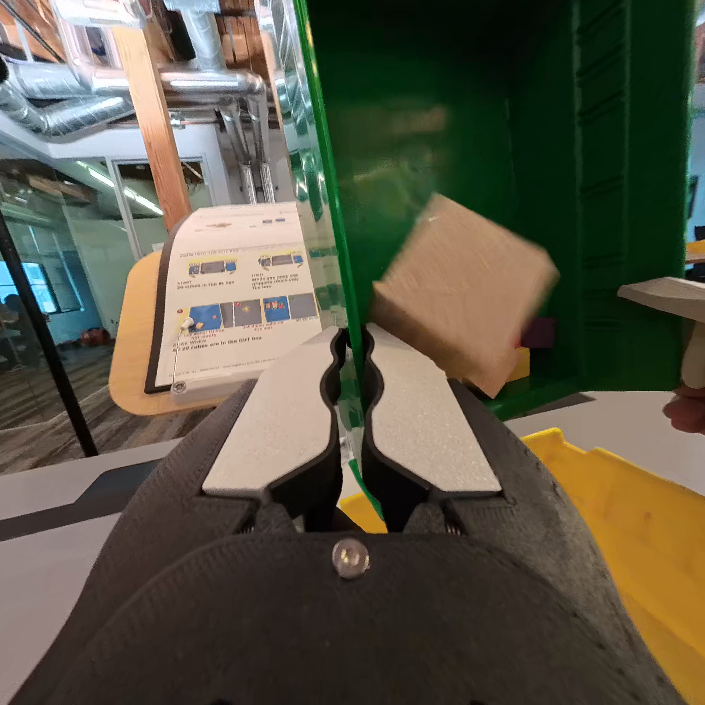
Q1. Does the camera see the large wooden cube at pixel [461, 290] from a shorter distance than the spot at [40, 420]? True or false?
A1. true

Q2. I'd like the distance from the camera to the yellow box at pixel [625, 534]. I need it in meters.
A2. 0.222 meters or so.

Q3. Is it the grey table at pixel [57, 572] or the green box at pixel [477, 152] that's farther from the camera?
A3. The grey table is farther.

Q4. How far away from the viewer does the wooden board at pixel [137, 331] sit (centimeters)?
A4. Somewhere near 33.1 centimeters.

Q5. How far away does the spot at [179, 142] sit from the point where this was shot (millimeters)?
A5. It's 3247 millimeters away.

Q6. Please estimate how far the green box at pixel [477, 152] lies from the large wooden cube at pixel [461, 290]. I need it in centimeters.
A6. approx 16.4 centimeters

